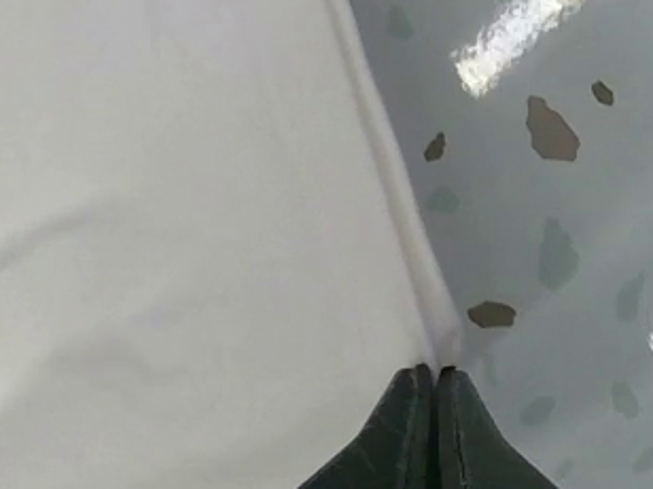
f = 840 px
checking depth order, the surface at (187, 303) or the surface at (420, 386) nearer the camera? The surface at (420, 386).
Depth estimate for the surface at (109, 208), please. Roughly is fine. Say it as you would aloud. Twenty-seven centimetres.
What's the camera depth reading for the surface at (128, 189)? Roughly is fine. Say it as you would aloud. Twenty-six centimetres.
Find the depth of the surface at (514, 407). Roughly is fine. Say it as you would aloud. Twenty-four centimetres.
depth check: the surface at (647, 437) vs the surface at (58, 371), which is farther The surface at (58, 371).
